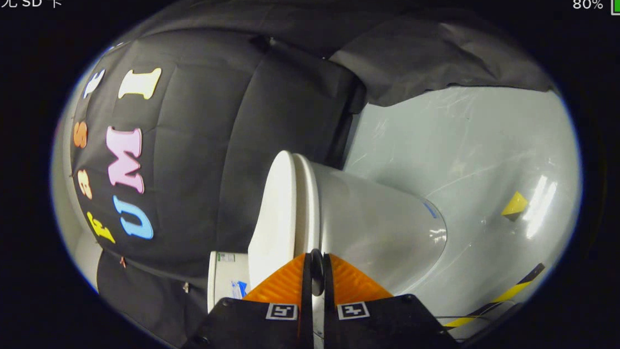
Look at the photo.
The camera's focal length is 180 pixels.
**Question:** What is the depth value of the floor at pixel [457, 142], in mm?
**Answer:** 375 mm

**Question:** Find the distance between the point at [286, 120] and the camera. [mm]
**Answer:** 849 mm

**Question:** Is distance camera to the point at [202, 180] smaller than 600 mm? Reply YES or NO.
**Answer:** NO

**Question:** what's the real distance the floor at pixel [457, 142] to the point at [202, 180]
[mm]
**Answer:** 1061 mm

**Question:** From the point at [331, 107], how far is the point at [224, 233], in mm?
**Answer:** 1041 mm

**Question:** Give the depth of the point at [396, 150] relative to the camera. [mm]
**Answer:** 639 mm

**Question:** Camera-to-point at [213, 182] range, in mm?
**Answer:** 811 mm

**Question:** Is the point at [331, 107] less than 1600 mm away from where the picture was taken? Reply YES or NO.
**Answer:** YES

